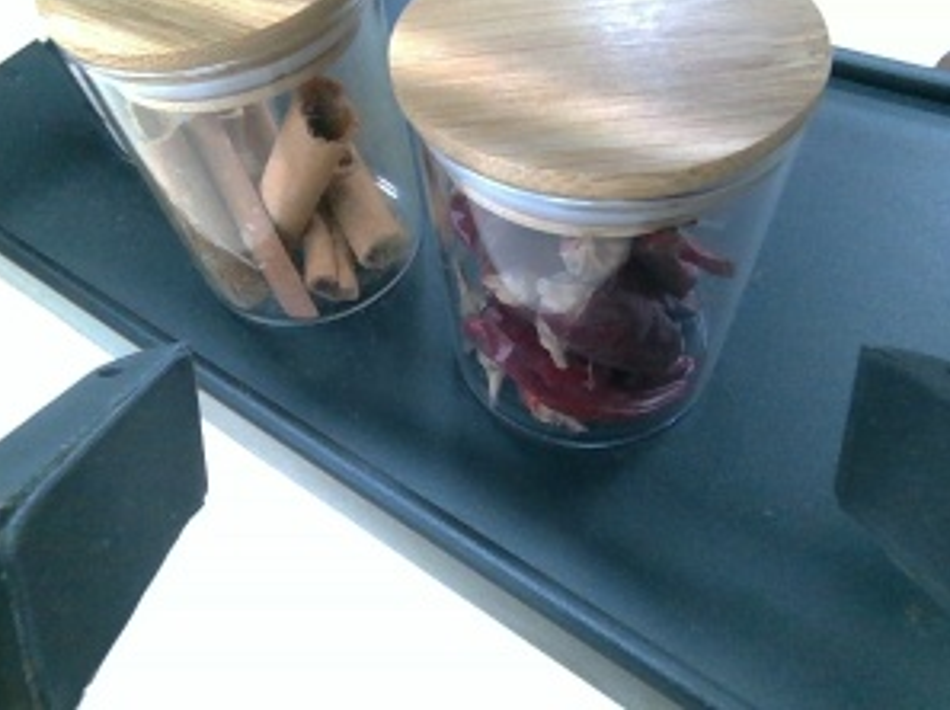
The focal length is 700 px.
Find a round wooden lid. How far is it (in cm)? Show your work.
Pixel: (609, 68)
Edges: (395, 70), (826, 70)
Size in the image = 826 - 395 = 431 px
Real size ≈ 6.4 cm
Depth = focal length · real size / size in the image = 700 · 6.4 / 431 = 10.4 cm
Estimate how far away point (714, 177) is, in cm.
9.3
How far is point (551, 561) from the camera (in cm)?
14.7
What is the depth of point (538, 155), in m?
0.10
